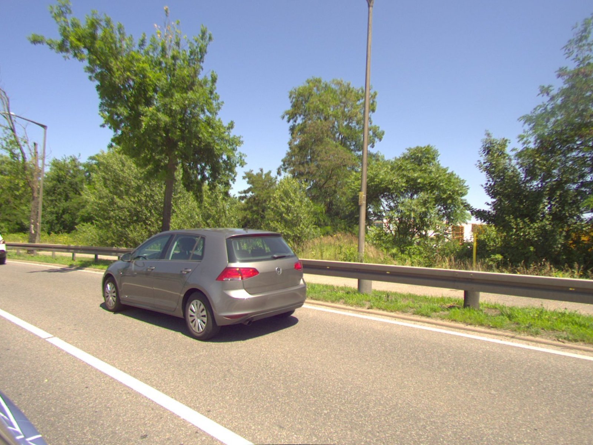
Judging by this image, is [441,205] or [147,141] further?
[441,205]

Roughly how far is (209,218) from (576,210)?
55.8 feet

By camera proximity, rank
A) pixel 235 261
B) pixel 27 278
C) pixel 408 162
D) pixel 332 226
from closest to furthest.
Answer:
pixel 235 261 → pixel 27 278 → pixel 408 162 → pixel 332 226

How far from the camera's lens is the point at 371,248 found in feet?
39.8

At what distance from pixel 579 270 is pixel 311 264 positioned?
6997 millimetres

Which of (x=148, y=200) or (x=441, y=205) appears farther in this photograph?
(x=148, y=200)

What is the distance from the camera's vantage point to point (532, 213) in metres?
8.74

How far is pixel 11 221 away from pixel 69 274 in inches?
1802

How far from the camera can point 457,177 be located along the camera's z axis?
1576 cm

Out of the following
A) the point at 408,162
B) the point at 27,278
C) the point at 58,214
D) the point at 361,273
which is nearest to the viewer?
the point at 361,273

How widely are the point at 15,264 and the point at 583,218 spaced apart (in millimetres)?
20451

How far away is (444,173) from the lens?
1610cm

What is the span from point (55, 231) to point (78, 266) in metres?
33.2

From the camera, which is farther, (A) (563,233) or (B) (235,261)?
(A) (563,233)

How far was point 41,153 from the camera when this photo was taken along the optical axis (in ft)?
78.4

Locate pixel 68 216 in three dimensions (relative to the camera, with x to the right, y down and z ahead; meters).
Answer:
(-24.96, -0.67, 40.43)

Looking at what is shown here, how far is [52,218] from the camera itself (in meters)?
40.8

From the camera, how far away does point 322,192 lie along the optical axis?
2721cm

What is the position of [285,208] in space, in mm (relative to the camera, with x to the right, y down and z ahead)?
(-571, -678, 18970)

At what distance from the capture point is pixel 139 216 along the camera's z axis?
22.2m

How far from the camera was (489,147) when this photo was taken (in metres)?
9.84

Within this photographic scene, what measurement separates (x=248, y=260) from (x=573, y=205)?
26.2 feet

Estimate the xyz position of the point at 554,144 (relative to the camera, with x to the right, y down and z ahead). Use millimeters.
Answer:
(5832, -1723, 8349)
